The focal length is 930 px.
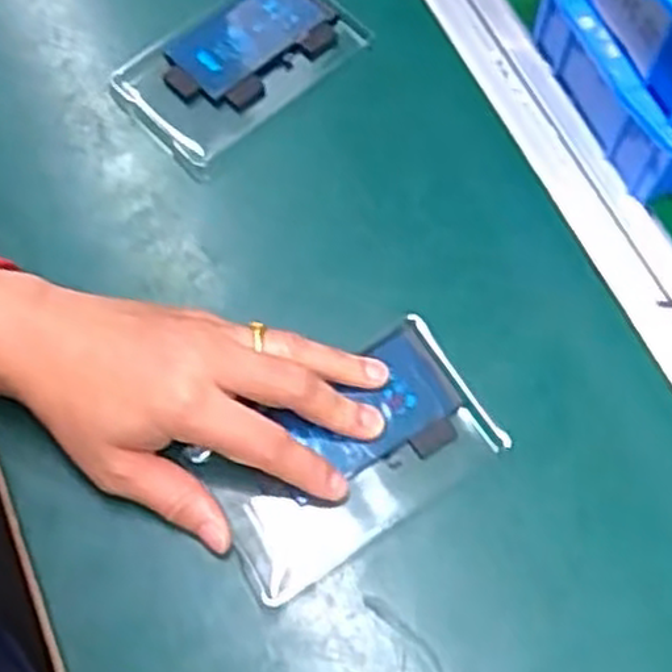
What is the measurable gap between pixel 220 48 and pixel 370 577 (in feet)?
0.948

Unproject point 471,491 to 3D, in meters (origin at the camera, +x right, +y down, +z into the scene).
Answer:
(0.060, 0.068, 0.417)

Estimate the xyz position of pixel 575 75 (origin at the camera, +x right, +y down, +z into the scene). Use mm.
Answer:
(127, -139, 491)

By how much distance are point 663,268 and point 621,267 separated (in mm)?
21

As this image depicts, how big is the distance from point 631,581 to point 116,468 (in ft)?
0.735

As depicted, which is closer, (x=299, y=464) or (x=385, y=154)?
(x=299, y=464)

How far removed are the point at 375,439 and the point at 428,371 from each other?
0.040m

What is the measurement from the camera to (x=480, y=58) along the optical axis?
51.7cm

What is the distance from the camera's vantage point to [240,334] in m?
0.400

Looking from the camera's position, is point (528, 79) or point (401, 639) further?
point (528, 79)

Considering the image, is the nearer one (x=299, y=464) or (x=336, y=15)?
(x=299, y=464)

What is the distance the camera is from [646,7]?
0.410 m

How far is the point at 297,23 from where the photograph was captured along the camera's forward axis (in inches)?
19.85

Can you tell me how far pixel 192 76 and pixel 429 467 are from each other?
0.794 ft

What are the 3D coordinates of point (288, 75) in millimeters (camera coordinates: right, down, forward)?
(-26, -143, 504)

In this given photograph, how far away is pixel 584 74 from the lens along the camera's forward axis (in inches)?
19.09

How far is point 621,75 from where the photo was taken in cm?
43.4

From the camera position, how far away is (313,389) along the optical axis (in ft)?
1.301

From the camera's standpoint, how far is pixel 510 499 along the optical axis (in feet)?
1.366

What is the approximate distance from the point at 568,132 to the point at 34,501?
0.325m

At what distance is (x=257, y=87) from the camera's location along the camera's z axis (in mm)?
489
